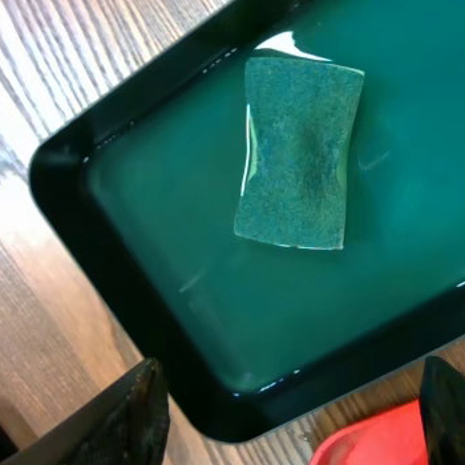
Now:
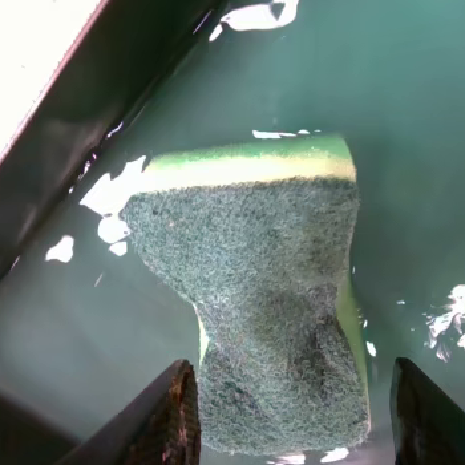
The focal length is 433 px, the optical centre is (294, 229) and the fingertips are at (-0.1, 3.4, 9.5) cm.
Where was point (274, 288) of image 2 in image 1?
[309, 127]
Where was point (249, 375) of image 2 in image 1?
[281, 181]
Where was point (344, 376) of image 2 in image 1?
[333, 203]
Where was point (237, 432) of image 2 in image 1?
[261, 223]
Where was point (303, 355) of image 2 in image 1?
[311, 182]
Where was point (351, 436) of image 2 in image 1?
[329, 241]
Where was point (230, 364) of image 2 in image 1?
[276, 169]
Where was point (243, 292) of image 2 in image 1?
[293, 120]
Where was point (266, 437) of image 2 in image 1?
[277, 230]
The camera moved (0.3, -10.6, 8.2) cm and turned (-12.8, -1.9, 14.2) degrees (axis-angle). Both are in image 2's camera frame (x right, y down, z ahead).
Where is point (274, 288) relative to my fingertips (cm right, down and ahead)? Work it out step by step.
In image 1: (309, 127)
Lens distortion: small
Without the rotation = (309, 127) rotated by (12.8, 1.9, -14.2) degrees = (285, 16)
Parallax in y = 16 - 288 = -272 px
Pixels from centre = 16 - 229 = -213 px
Depth = (focal length × move down - pixels from centre × move ahead) / parallax = (433 × (-10.6) - (-213) × 8.2) / (-272) = (-4589.8 - (-1746.6)) / (-272) = -2843.2 / (-272) = 10.5 cm
Right of the camera = (x - centre x) × depth / focal length = (274 - 294) × 10.5 / 433 = -0.5 cm
Down from the camera = (y - centre y) × depth / focal length = (288 - 229) × 10.5 / 433 = 1.4 cm
From the fingertips = (right, down, depth) - fingertips = (-0.5, 1.4, 10.5) - (-0.1, 3.4, 9.5) = (-0.4, -2.0, 1.0) cm
Is that point where the fingertips would close? no
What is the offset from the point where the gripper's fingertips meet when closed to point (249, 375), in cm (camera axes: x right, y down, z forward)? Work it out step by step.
In image 1: (281, 181)
Lens distortion: small
Without the rotation = (281, 181) rotated by (12.8, 1.9, -14.2) degrees = (271, 83)
Parallax in y = 83 - 375 = -292 px
Pixels from centre = 83 - 229 = -146 px
Depth = (focal length × move down - pixels from centre × move ahead) / parallax = (433 × (-10.6) - (-146) × 8.2) / (-292) = (-4589.8 - (-1197.2)) / (-292) = -3392.6 / (-292) = 11.6 cm
Right of the camera = (x - centre x) × depth / focal length = (249 - 294) × 11.6 / 433 = -1.2 cm
Down from the camera = (y - centre y) × depth / focal length = (375 - 229) × 11.6 / 433 = 3.9 cm
From the fingertips = (right, down, depth) - fingertips = (-1.2, 3.9, 11.6) - (-0.1, 3.4, 9.5) = (-1.1, 0.5, 2.1) cm
Is that point where the fingertips would close? no
